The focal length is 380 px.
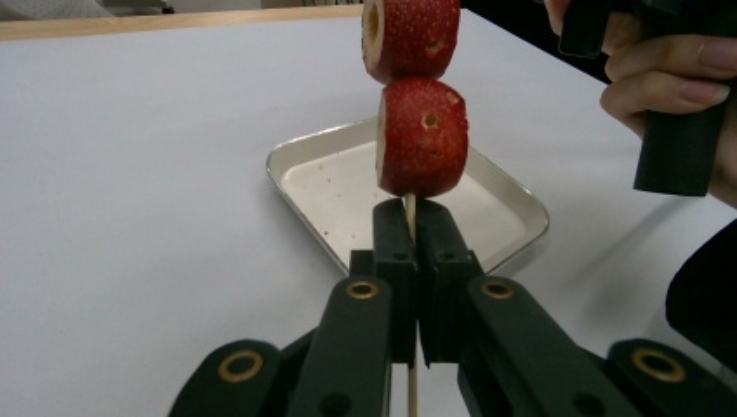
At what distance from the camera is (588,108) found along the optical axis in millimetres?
426

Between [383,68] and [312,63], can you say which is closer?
[383,68]

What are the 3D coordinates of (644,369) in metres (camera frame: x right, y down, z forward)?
(0.040, 0.023, 0.054)

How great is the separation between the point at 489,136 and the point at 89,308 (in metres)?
0.316

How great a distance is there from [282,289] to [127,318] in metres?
0.072

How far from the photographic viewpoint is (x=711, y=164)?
14.7 cm

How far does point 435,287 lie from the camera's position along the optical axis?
0.076 meters

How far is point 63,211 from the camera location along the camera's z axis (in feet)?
0.692

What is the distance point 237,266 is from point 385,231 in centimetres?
13.9

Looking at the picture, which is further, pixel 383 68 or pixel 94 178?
pixel 94 178

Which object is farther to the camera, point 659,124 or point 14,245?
point 14,245

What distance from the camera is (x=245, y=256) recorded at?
0.209 m

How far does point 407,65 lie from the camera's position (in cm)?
9.5

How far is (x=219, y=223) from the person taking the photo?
223 mm

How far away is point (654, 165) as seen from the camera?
15.3 centimetres

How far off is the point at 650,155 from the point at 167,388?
22.3 cm

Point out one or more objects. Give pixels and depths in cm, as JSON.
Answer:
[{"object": "thin wooden skewer", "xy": [409, 209], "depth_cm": 9.9}]

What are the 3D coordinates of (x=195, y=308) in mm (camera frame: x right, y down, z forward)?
(-85, 49, 183)
